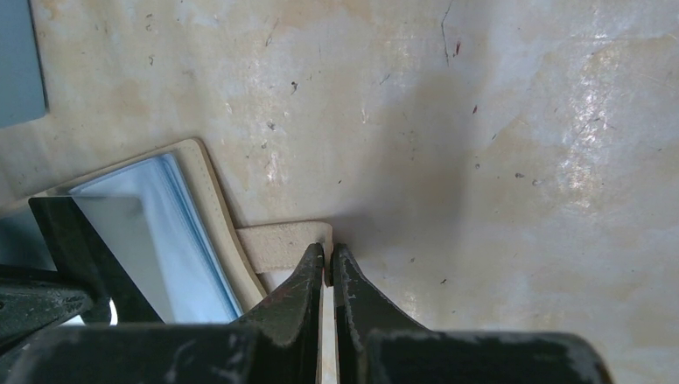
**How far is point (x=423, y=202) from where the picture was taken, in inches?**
approx. 5.2 inches

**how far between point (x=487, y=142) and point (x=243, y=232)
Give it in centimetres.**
approx. 10.4 centimetres

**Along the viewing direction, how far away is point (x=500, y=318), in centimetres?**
approx. 13.9 centimetres

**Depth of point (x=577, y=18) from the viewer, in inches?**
approx. 3.9 inches

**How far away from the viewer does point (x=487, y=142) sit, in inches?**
approx. 4.6 inches

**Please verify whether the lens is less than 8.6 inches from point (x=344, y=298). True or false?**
true

